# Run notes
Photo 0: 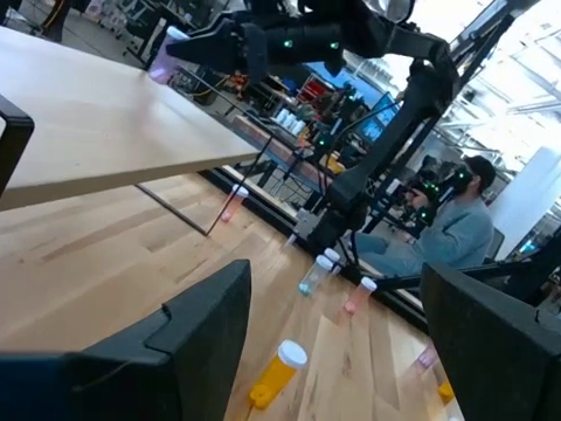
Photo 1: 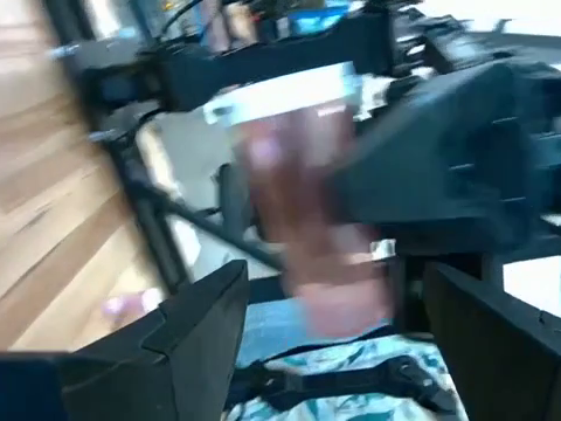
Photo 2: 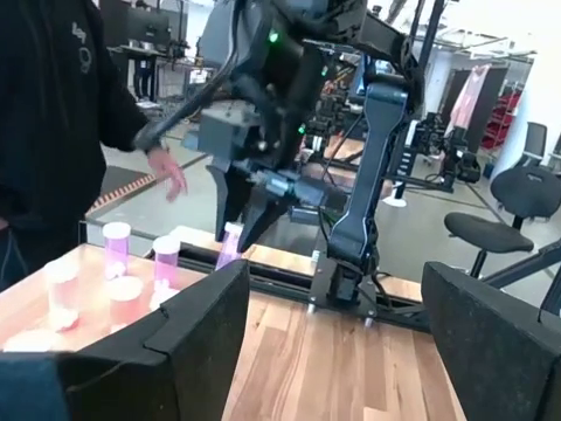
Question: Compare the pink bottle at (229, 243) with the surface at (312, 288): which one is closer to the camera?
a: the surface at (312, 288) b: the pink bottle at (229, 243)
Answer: b

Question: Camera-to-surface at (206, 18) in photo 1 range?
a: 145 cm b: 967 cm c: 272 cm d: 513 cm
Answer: a

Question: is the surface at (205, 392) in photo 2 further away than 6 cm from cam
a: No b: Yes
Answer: b

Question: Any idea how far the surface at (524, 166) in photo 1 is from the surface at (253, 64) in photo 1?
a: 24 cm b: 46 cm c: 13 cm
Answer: b

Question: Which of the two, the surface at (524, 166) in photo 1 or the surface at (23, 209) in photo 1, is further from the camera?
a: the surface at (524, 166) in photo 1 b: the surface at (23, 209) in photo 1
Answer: b

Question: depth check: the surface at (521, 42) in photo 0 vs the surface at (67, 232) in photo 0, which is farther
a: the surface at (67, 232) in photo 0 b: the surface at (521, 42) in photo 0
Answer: b

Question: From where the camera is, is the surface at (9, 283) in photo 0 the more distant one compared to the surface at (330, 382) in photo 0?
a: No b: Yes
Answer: a

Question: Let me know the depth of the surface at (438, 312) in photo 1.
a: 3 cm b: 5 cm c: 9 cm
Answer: c

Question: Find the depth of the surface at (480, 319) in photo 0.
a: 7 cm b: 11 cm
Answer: a

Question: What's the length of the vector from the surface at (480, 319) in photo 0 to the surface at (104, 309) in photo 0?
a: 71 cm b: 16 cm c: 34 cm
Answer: c

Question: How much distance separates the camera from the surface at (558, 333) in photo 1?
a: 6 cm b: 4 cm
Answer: a

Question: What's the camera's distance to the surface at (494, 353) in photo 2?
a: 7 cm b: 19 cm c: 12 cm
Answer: a

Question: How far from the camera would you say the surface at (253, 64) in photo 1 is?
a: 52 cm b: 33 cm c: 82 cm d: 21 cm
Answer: a

